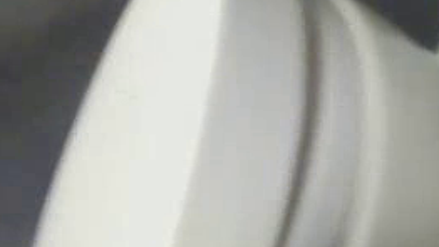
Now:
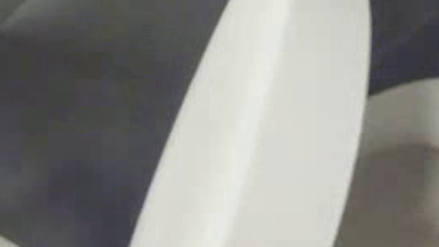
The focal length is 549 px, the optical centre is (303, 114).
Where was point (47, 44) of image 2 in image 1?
out of view
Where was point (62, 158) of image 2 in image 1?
out of view
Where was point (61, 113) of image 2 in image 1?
out of view
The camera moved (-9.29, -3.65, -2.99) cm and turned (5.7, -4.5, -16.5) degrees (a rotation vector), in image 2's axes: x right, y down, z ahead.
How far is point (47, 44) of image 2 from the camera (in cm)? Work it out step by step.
Match in image 1: out of view, so can't triangulate
Depth ≈ 65.3 cm
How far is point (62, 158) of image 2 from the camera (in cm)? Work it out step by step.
Match in image 1: out of view, so can't triangulate
Depth ≈ 73.5 cm
